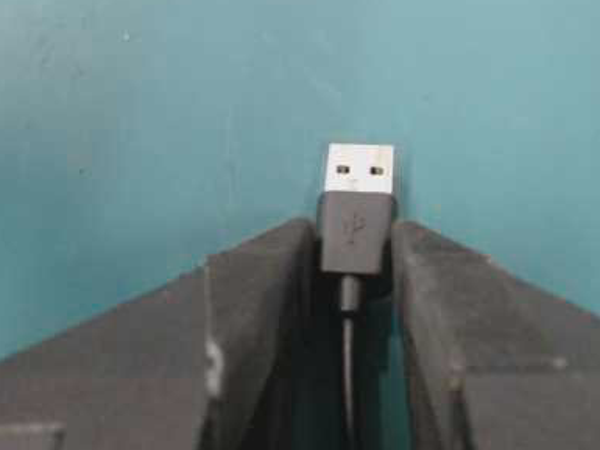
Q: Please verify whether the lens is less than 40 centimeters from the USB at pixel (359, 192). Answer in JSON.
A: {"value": true}
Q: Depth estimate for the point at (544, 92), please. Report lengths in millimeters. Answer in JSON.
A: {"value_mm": 168}
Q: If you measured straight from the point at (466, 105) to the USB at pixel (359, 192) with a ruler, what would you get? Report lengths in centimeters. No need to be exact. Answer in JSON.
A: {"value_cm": 2}
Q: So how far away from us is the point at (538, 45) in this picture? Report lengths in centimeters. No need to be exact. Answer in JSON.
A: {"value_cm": 17}
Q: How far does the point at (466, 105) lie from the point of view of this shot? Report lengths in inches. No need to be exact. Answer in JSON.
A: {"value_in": 6}
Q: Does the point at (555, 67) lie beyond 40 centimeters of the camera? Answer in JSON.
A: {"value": false}
